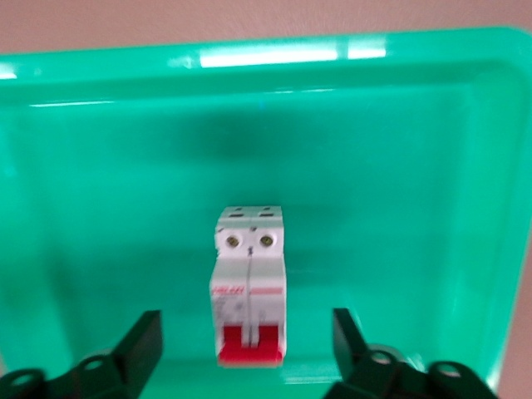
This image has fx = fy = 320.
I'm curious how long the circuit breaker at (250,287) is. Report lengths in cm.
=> Roughly 9.0 cm at its longest.
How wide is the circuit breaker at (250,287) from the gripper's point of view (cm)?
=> My estimate is 3.6 cm.
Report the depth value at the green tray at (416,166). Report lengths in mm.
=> Approximately 203 mm.
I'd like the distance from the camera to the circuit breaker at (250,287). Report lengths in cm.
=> I'd estimate 15.4 cm.
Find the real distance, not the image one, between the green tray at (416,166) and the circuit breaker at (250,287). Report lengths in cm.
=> It comes to 13.0 cm.
